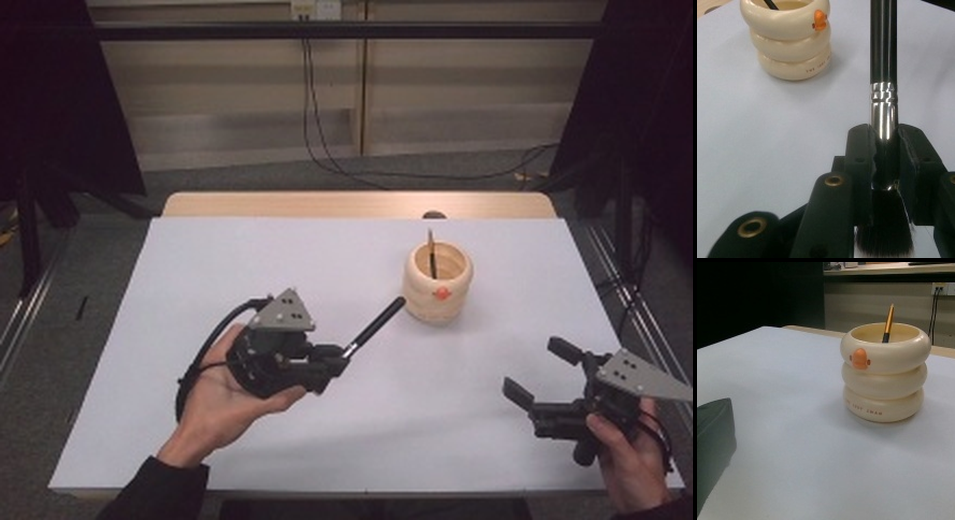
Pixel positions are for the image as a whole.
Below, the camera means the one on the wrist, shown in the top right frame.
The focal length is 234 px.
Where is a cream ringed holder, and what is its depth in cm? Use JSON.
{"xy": [786, 37], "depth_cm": 26.3}
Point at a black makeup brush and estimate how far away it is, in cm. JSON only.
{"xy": [883, 59], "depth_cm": 8.4}
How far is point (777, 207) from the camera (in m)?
0.231
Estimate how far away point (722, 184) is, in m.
0.239
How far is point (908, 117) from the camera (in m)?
0.308
